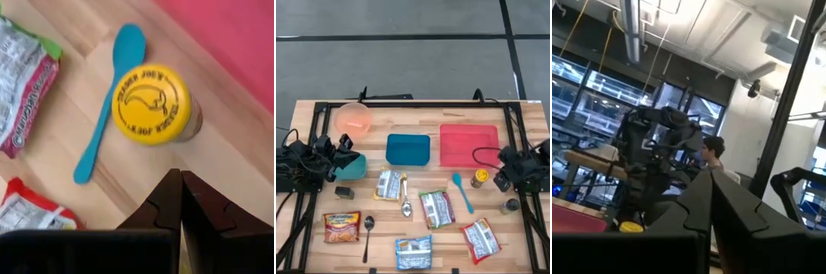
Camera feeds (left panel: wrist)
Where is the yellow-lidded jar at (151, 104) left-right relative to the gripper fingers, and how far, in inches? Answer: left 0.6 inches
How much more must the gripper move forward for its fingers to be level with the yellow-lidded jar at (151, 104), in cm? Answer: 5.2 centimeters
